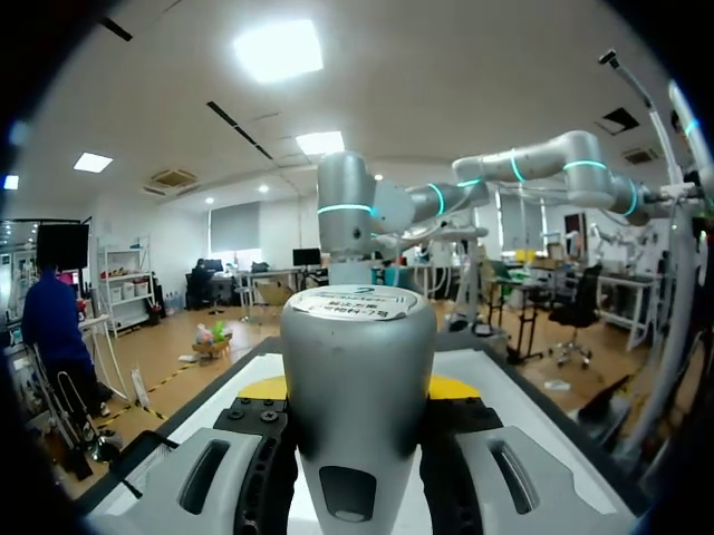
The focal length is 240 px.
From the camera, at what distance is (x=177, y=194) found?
3.544m

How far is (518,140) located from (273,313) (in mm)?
5106

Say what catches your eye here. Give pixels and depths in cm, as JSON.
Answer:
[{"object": "grey cylindrical inspection probe", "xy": [358, 352], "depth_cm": 6.1}]

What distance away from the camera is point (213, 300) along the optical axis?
4563 millimetres

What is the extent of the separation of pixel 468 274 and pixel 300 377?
2269 millimetres

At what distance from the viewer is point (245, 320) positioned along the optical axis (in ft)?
12.140

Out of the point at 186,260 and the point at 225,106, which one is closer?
the point at 225,106

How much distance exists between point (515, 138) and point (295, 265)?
4605 millimetres

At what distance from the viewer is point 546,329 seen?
2.374 meters

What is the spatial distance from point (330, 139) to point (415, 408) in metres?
3.348

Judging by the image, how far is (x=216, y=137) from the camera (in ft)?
7.143

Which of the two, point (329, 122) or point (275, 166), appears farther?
point (275, 166)

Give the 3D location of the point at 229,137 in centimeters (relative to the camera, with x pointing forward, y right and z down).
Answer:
(227.1, -169.7, -176.0)

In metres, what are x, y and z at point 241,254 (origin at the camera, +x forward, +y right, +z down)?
(4.878, -2.763, -0.485)

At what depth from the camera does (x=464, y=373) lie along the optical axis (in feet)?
1.445

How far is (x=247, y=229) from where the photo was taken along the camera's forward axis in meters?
4.878

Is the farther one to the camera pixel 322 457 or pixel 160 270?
pixel 160 270

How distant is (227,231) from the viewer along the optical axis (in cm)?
480.6
